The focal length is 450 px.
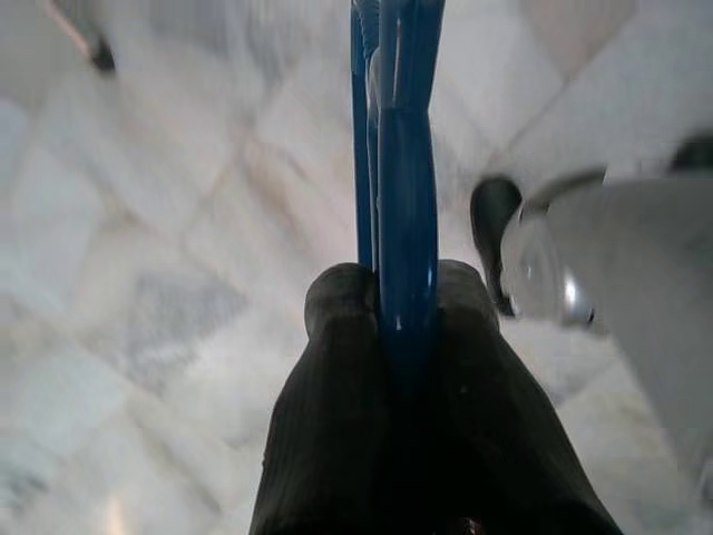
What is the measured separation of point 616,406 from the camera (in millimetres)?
630

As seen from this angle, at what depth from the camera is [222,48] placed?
58.8 centimetres

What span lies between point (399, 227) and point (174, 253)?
664mm

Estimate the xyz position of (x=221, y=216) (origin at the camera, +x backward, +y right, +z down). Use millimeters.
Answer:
(-647, -194, -73)

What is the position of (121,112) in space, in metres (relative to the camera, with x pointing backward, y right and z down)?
(-0.626, -0.328, -0.218)

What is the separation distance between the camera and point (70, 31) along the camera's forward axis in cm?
60.4

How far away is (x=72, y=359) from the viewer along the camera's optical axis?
0.748 m

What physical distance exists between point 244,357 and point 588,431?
1.715 feet

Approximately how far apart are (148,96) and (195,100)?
6.8 cm

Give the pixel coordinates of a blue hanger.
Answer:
(399, 145)

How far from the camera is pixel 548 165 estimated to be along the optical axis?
0.569 m

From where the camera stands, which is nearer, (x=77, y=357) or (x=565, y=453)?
(x=565, y=453)

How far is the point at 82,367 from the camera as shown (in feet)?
2.454

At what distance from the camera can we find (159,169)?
642mm

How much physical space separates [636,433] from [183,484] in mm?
727

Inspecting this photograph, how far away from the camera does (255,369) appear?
696 millimetres

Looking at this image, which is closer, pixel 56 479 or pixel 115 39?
pixel 115 39

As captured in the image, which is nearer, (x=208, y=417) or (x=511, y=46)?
(x=511, y=46)
